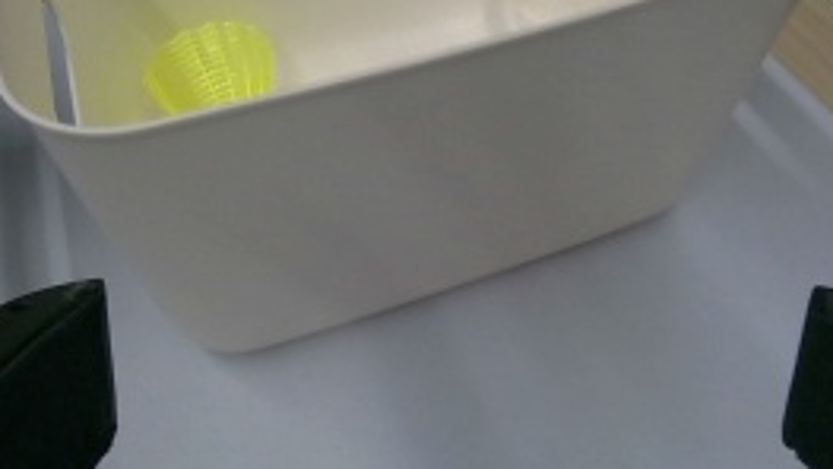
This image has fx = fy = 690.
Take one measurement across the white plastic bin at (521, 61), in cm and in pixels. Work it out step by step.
True size ≈ 23.6 cm
Opposite edges: (20, 110), (730, 110)
Size in the image = 730 - 20 = 710 px
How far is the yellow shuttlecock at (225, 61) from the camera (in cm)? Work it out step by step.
True size ≈ 6.5 cm
Opposite edges: (143, 78), (273, 52)
Size in the image = √((273 - 143)² + (78 - 52)²) = 133 px
Depth = focal length · true size / size in the image = 690 · 6.5 / 133 = 33.7 cm
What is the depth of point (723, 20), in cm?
20.7
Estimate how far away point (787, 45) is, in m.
0.421
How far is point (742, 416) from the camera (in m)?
0.270
